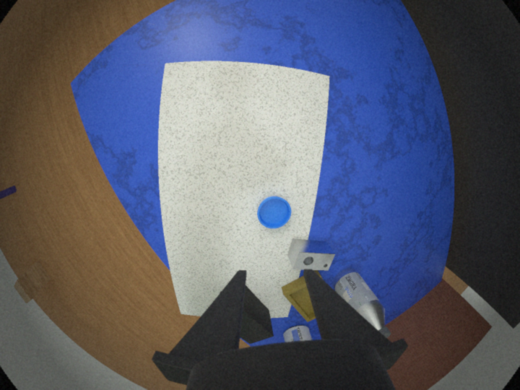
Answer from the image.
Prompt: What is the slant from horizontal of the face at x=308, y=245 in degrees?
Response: 90 deg

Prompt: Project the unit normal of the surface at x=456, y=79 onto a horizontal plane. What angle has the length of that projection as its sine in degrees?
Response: 90 deg

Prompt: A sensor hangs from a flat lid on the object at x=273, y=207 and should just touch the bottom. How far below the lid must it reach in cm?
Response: 0.8 cm

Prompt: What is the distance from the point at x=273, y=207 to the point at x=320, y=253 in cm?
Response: 10.0 cm

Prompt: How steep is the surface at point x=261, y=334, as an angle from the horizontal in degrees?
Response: 0 deg

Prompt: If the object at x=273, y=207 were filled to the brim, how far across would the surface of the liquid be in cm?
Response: 4.4 cm

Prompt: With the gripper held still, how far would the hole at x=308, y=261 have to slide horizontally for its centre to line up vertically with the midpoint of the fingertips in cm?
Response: 11.0 cm

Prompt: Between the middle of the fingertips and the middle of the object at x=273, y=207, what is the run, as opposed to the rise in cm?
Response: 2.6 cm

